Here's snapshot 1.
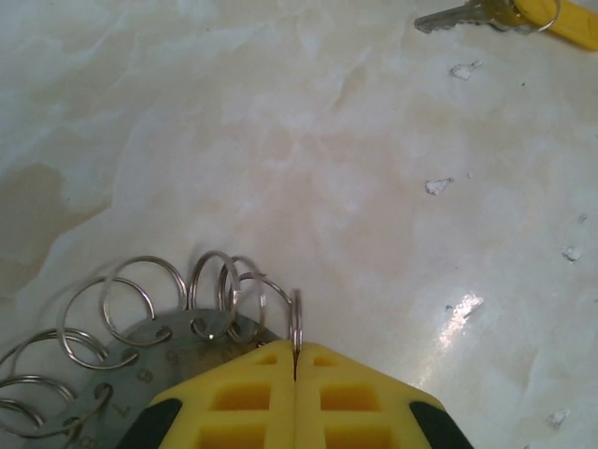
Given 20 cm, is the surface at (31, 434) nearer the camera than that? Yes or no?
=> yes
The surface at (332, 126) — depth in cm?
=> 12.6 cm
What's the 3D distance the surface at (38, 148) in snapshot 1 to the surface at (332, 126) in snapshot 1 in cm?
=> 9.1 cm
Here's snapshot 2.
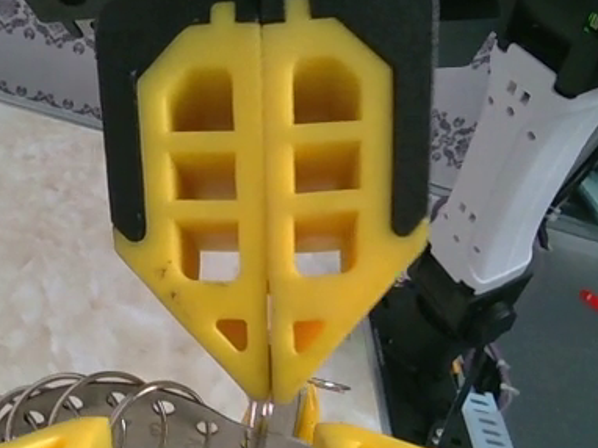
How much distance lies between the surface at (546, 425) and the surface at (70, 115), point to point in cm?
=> 60.2 cm
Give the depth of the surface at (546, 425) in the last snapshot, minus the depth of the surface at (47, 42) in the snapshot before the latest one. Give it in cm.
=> 50.0 cm
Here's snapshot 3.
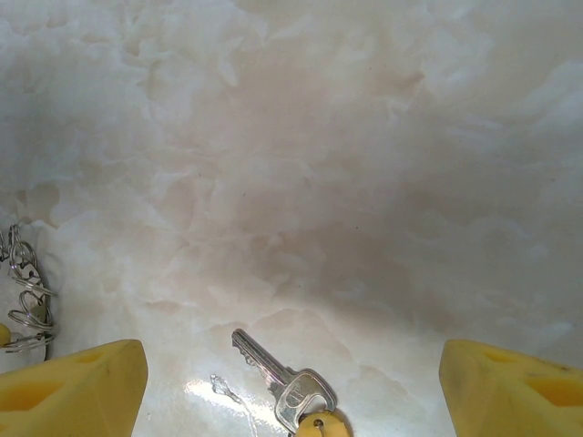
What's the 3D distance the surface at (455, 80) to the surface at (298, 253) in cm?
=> 9.3 cm
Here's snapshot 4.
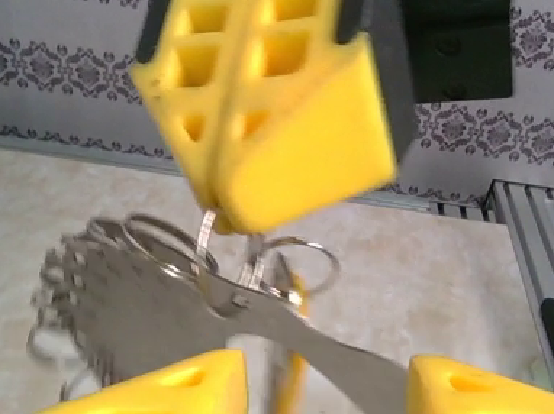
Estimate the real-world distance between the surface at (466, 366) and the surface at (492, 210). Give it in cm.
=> 70.2 cm
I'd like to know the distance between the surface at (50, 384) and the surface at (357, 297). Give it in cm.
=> 28.8 cm
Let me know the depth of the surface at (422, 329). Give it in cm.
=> 55.6 cm
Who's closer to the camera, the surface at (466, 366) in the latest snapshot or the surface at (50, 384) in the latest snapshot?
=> the surface at (466, 366) in the latest snapshot
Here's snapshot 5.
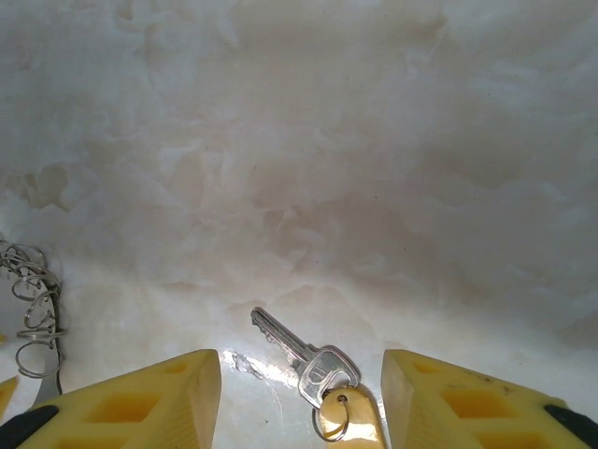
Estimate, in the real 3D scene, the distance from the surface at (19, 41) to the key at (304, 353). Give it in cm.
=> 25.3 cm
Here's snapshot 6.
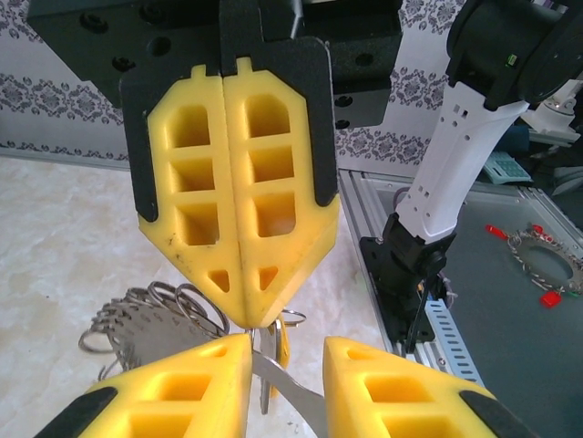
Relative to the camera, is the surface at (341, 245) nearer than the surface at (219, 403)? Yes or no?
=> no
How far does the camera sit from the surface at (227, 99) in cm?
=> 8.7 cm
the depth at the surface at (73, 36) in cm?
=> 9.6 cm
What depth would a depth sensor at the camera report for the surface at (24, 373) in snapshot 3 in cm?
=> 7.2 cm
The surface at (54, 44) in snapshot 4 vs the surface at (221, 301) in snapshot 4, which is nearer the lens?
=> the surface at (221, 301) in snapshot 4
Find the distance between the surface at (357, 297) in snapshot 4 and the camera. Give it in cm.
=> 58.3 cm
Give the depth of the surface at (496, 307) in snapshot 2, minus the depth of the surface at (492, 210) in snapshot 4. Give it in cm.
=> -23.3 cm
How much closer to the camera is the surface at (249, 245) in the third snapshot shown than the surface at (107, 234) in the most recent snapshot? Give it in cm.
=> 37.4 cm
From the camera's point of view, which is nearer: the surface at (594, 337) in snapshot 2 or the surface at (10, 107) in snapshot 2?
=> the surface at (10, 107) in snapshot 2
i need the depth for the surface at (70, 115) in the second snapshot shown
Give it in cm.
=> 70.2 cm
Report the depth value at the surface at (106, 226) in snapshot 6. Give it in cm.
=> 54.8 cm
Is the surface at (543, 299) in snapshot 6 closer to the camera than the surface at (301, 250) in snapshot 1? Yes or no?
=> no
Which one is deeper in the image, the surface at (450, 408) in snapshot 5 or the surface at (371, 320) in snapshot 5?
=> the surface at (371, 320) in snapshot 5
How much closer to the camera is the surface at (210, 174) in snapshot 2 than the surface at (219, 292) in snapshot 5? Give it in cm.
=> 6.6 cm
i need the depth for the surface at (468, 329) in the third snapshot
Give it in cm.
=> 12.8 cm
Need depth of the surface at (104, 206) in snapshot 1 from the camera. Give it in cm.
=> 10.6 cm
